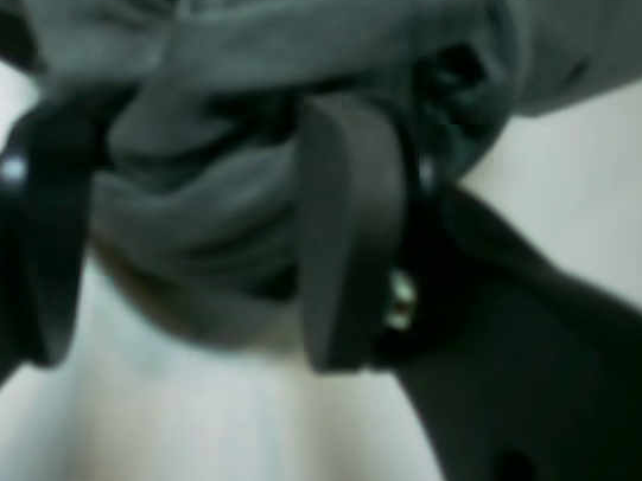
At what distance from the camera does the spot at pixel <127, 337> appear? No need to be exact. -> 154 mm
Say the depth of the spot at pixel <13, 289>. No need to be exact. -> 85 mm
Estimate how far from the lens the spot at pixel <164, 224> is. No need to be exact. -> 124 mm
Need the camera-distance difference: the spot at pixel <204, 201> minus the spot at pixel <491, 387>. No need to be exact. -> 40 mm
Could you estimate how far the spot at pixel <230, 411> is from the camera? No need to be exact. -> 162 mm
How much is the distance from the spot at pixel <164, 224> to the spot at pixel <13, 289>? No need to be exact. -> 42 mm
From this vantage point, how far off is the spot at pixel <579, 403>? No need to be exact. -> 68 mm
